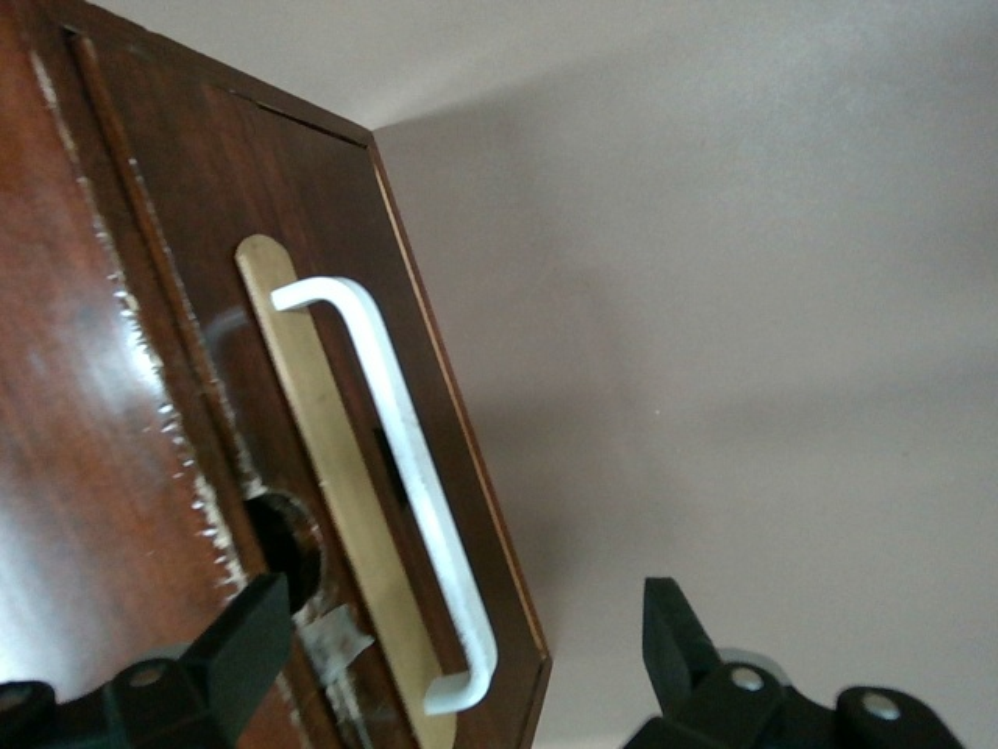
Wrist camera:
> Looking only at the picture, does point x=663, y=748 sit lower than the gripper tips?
Yes.
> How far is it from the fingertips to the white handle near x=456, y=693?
Right now, the white handle near x=456, y=693 is 0.079 meters from the gripper tips.
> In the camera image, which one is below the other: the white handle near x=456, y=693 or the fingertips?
In the camera image, the white handle near x=456, y=693 is below the fingertips.
